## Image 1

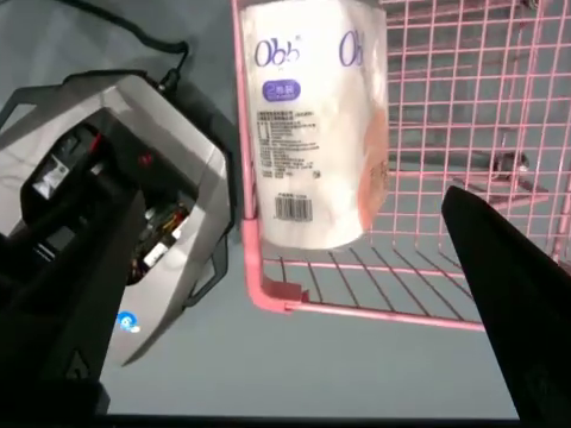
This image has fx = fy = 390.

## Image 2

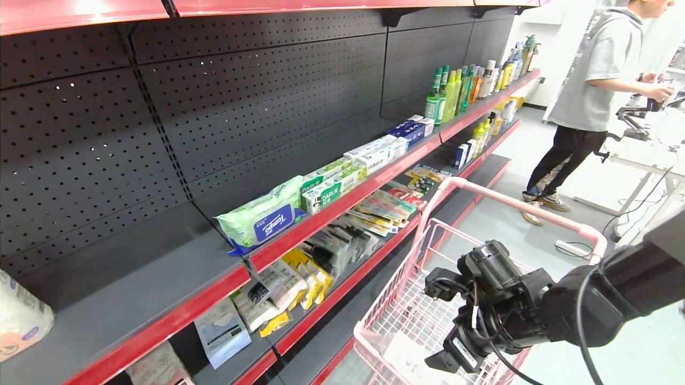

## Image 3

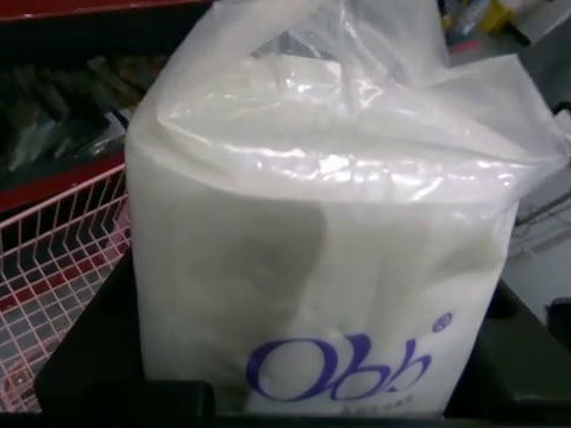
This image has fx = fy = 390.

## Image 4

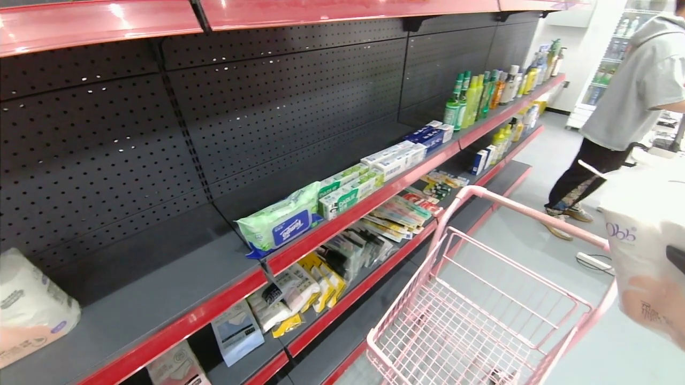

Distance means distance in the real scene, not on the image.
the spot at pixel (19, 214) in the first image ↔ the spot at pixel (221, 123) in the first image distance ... 0.514m
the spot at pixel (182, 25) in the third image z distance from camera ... 1.044m
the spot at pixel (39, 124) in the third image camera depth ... 0.765m
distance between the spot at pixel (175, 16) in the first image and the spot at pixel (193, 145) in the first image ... 0.330m
